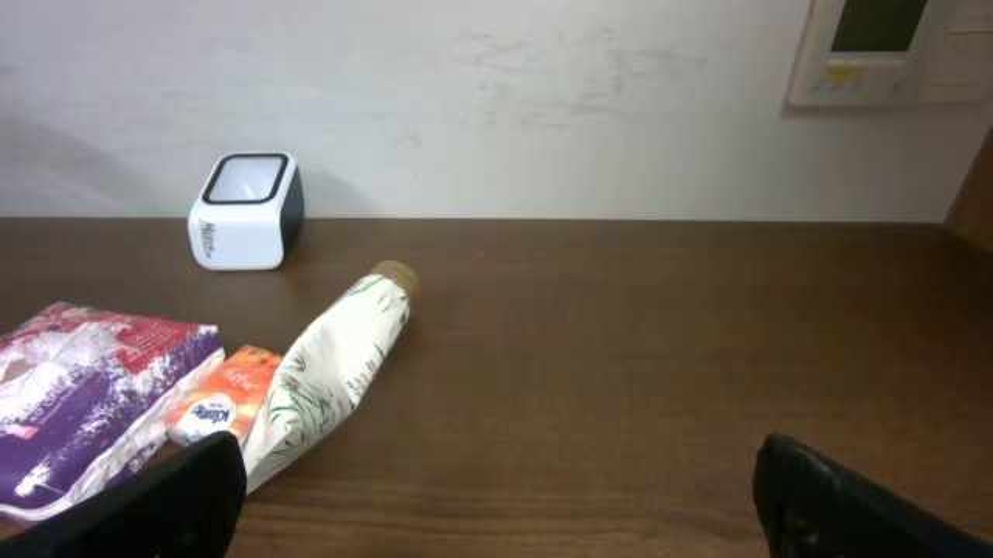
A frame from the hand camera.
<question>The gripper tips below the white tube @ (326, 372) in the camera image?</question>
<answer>Yes.</answer>
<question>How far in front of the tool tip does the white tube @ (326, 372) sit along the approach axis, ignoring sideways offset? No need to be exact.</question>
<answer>Close to 7 inches.</answer>
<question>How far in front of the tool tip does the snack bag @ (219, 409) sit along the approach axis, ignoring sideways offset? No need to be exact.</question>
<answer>Close to 7 inches.</answer>
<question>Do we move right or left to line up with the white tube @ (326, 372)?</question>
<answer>I'm going with left.</answer>
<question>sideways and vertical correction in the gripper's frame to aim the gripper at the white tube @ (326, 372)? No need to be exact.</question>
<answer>It's 4 inches to the left and 4 inches down.</answer>
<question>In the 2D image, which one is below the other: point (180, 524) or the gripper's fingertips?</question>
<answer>In the 2D image, point (180, 524) is below the gripper's fingertips.</answer>
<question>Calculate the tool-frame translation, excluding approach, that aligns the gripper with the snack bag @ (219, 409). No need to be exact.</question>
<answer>The sideways and vertical offset from the gripper's axis to the snack bag @ (219, 409) is 7 inches to the left and 5 inches down.</answer>
